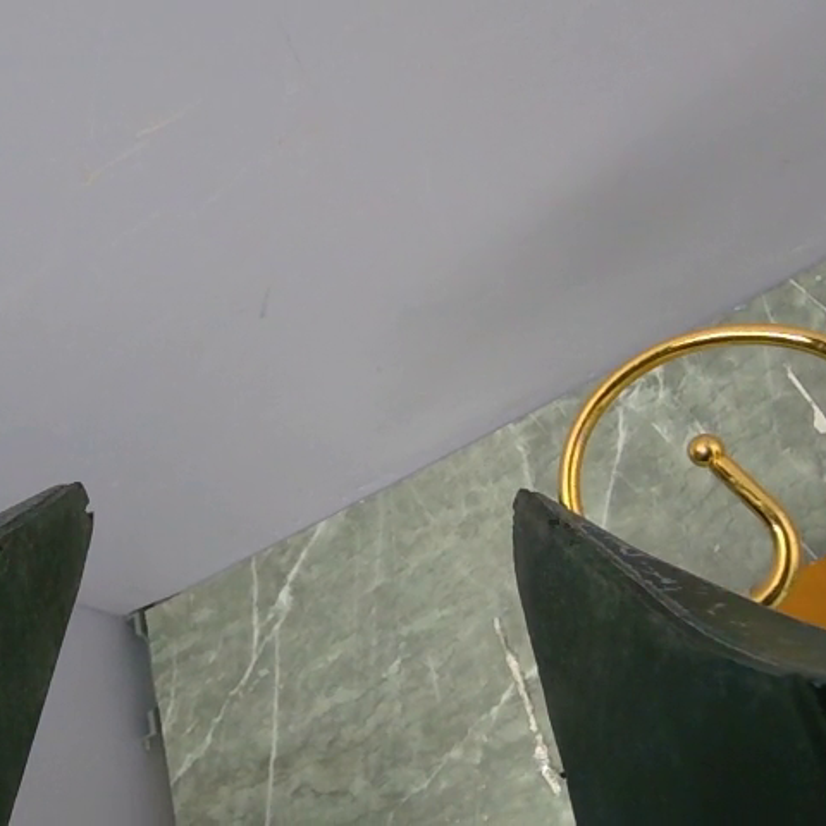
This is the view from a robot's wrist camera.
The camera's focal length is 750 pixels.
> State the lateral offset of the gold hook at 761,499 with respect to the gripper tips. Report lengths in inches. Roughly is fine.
right 10
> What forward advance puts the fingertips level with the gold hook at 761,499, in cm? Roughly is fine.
15
